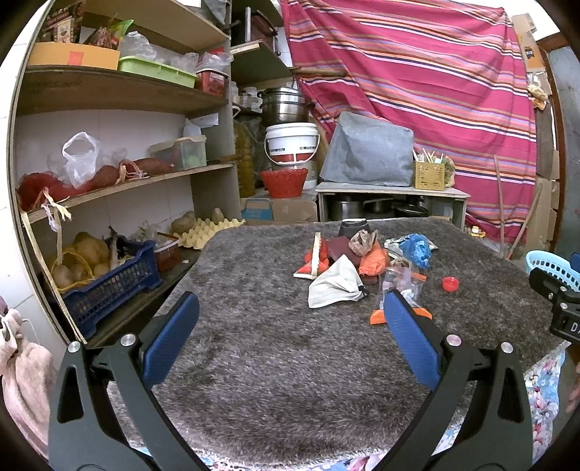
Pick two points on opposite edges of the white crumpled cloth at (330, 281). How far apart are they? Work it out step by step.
Physical span ≈ 8.0 cm
Edges: (309, 285), (358, 276)
Span in the image = √((358 - 309)² + (285 - 276)²) = 50 px
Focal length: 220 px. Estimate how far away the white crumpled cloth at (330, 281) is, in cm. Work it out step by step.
Depth = focal length × physical span / span in the image = 220 × 8.0 / 50 = 35.2 cm
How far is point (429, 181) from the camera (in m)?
0.889
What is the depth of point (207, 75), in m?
0.673
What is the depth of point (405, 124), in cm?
111.9
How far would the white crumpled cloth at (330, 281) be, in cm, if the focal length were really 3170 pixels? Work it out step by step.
Depth = focal length × physical span / span in the image = 3170 × 8.0 / 50 = 507.2 cm
